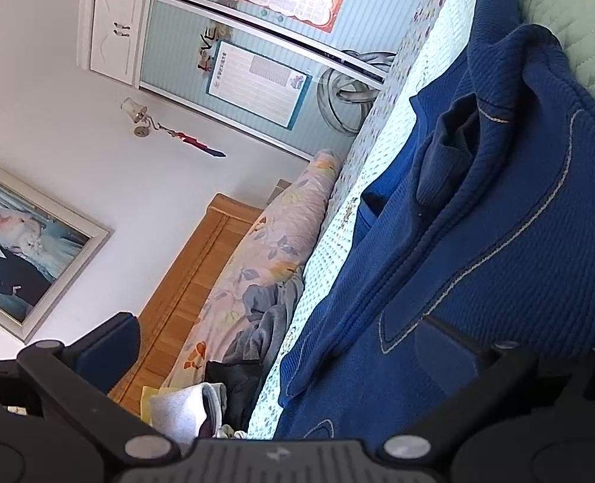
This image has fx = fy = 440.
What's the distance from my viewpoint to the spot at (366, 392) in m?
0.26
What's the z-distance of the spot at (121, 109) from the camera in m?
2.70
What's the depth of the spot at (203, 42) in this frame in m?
2.56
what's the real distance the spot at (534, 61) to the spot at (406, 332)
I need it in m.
0.16
